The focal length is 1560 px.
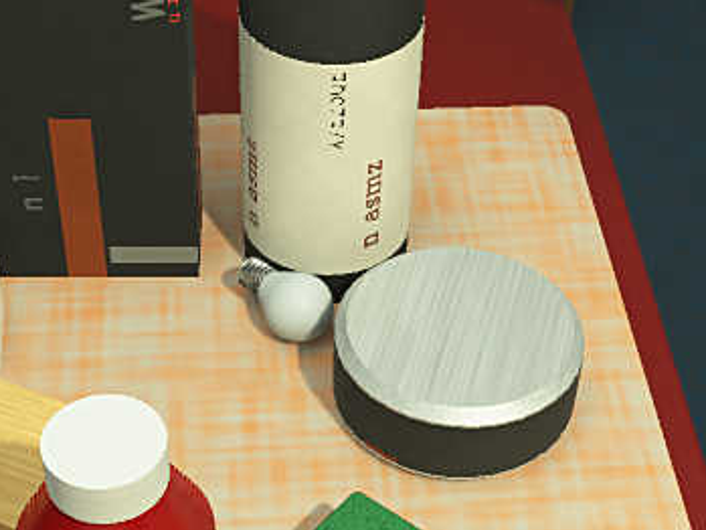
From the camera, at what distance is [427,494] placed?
1.691ft

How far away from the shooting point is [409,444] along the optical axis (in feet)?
1.67

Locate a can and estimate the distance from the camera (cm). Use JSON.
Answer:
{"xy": [456, 363], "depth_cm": 51.2}

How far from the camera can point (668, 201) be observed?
6.779ft

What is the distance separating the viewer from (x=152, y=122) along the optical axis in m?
0.54

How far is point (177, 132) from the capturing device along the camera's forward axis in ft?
1.78

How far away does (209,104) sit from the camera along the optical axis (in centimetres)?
66.8

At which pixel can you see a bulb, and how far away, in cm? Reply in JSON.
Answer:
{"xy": [288, 300], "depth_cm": 54.9}

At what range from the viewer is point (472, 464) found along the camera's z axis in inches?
20.08
